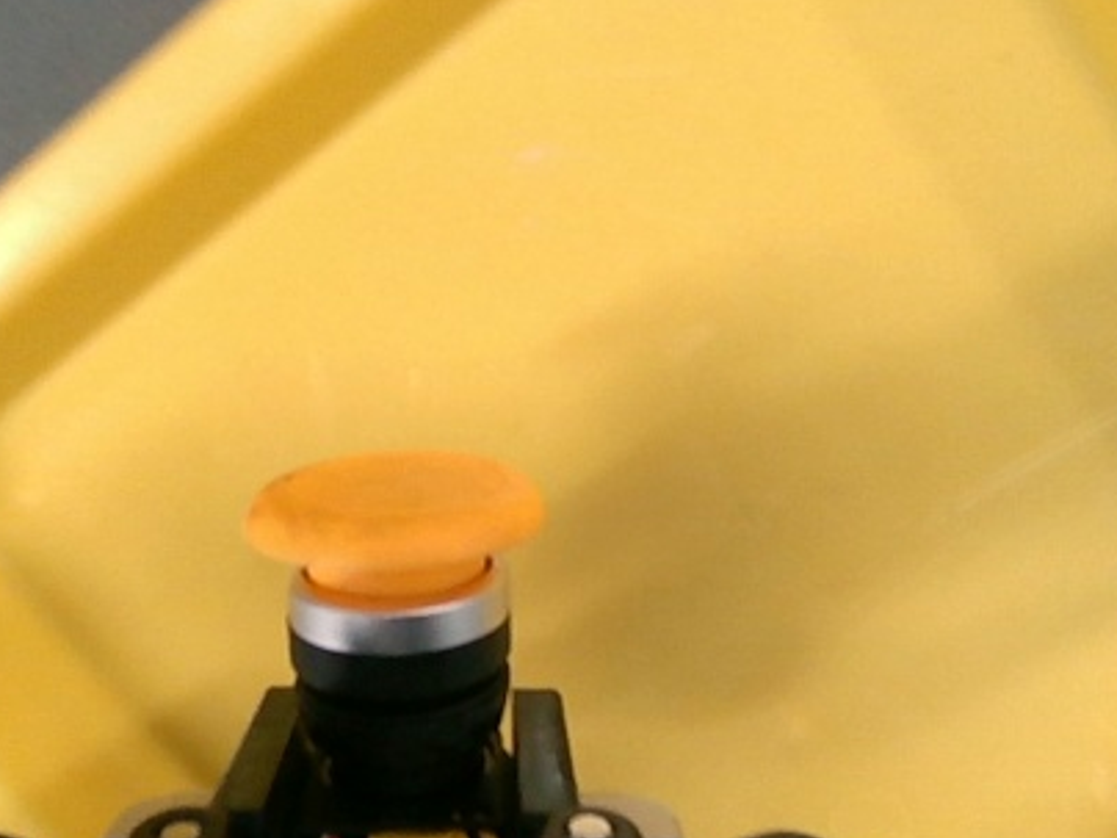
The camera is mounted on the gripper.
If you measured the yellow button at (385, 529) with a tape, what would you get along its longest side? About 1.5 in.
i need the depth for the yellow button at (385, 529) About 5.3 in.
